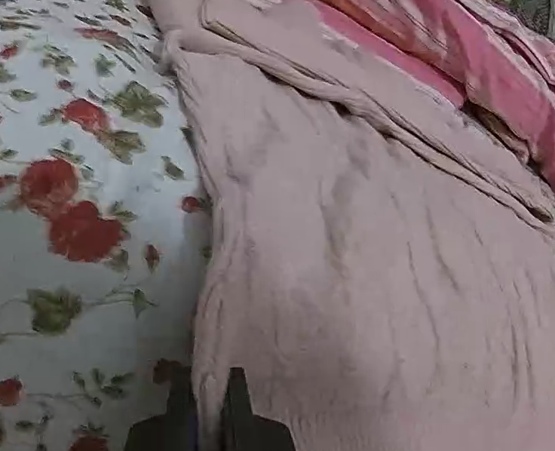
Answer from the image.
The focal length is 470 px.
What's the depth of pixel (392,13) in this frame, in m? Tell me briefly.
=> The estimated depth of pixel (392,13) from the camera is 0.556 metres.
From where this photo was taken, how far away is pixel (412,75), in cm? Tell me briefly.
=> From the lens, pixel (412,75) is about 57.1 centimetres away.
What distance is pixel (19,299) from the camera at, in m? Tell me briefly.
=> Pixel (19,299) has a depth from the camera of 0.114 metres.
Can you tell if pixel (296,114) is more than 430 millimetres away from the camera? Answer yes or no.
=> no
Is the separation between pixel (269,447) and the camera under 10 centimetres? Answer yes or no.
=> yes
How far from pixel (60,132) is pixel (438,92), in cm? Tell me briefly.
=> Taking depth into account, pixel (438,92) and pixel (60,132) are 54.5 centimetres apart.
